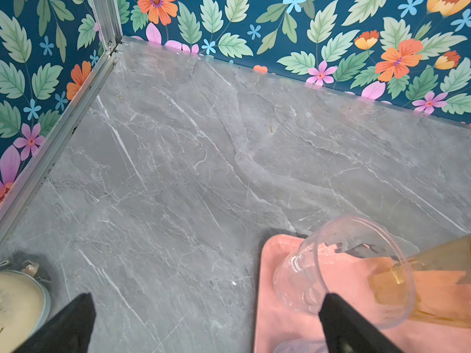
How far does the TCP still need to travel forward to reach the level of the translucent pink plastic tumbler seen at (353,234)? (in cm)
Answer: about 12 centimetres
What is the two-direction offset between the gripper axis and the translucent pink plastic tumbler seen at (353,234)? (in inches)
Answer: right 5 inches, then down 3 inches
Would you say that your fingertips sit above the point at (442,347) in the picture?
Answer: yes
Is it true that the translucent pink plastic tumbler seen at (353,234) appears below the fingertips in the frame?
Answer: no
